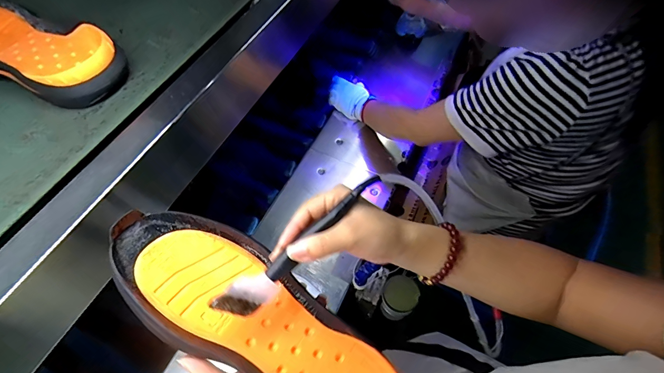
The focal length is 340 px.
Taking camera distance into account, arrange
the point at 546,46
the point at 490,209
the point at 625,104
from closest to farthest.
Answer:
1. the point at 625,104
2. the point at 546,46
3. the point at 490,209

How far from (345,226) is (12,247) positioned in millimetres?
289

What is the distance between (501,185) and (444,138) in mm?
164

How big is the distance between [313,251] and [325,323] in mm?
89

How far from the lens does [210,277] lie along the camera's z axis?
31.7 cm

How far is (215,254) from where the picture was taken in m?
0.329

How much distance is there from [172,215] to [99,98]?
16.9 cm

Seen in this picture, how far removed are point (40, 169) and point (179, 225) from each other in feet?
0.507

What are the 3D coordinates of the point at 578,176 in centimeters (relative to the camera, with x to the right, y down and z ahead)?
(45.0, -1.8, 65.8)

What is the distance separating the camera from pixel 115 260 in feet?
0.923

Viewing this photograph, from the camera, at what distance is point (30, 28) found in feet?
1.353

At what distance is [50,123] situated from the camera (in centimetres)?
35.6

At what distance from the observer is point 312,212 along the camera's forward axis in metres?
0.301

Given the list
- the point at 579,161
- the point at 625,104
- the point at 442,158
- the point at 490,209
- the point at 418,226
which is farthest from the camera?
the point at 442,158

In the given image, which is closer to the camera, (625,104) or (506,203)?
(625,104)

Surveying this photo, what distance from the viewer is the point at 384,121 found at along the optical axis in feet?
2.679

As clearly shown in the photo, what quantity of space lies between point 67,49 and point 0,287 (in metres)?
0.277

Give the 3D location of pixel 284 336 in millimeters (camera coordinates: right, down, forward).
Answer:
(-44, 140, 310)

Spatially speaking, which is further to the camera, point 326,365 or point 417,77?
point 417,77

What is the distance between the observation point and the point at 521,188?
2.367 ft

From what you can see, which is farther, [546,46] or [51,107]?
[546,46]

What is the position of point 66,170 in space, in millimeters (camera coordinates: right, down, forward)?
(-271, -16, 328)

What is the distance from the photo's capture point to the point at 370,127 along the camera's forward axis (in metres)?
0.877
